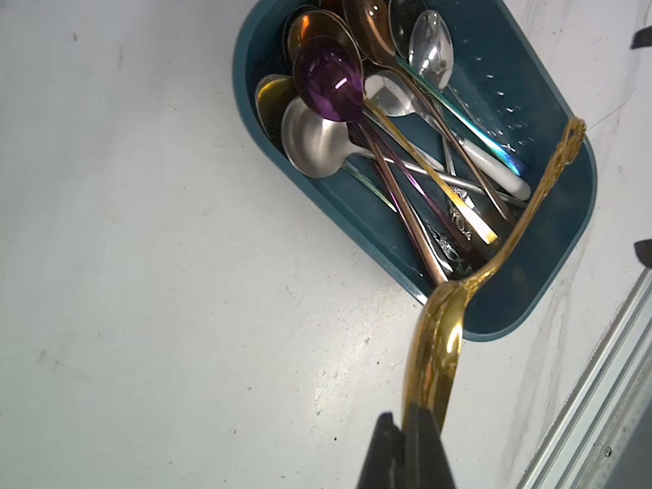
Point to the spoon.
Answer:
(434, 348)

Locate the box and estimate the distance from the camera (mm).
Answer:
(561, 221), 280 mm

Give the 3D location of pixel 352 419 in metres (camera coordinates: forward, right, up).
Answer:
(0.314, 0.024, -0.123)

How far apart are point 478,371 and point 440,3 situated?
0.917 feet

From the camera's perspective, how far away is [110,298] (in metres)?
0.255

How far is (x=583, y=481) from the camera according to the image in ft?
1.332

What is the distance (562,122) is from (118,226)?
0.284 metres

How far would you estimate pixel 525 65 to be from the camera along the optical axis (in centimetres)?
23.0

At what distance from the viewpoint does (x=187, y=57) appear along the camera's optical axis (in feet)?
0.779

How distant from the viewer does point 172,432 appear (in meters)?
0.280

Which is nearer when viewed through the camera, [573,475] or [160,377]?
[160,377]

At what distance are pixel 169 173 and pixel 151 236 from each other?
0.036m

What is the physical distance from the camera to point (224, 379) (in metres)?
0.282

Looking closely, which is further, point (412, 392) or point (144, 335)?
point (144, 335)

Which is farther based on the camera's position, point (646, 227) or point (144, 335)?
point (646, 227)

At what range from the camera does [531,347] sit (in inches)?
13.94

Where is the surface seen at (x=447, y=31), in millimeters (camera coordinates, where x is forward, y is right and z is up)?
(246, 83, 135)

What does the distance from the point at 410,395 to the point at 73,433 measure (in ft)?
0.756

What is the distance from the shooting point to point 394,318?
307mm
